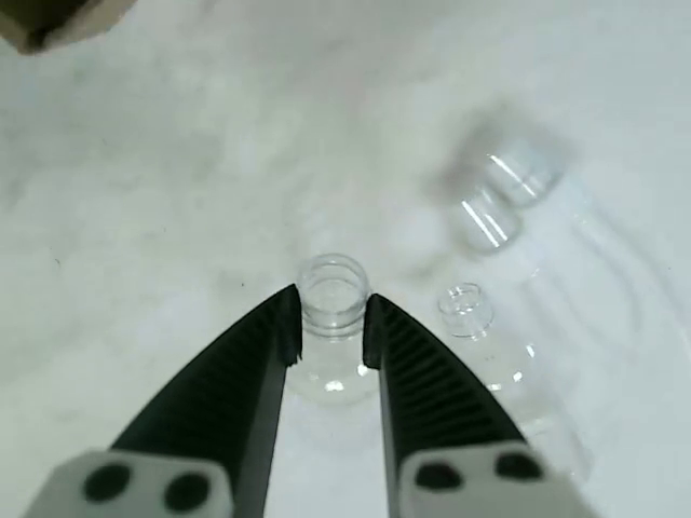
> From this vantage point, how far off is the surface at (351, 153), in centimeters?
17.3 cm
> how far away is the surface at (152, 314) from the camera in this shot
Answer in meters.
0.194 m
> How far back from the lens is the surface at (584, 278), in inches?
7.8 in
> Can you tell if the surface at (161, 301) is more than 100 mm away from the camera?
Yes
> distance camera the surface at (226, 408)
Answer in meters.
0.093 m
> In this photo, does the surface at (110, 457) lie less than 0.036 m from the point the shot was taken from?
No
